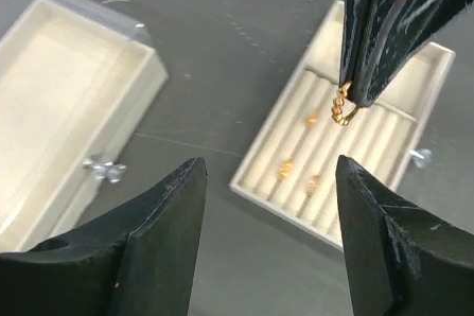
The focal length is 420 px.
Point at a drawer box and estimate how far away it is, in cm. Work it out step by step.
Pixel: (287, 168)
Opposite edges: (284, 89), (410, 158)
Size in the image = sqrt((410 - 284)^2 + (158 - 89)^2) = 144 px
Actual size ≈ 13.6 cm
Depth = focal length * actual size / size in the image = 420 * 13.6 / 144 = 39.7 cm
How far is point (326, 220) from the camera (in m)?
0.377
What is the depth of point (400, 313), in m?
0.075
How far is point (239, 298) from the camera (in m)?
0.370
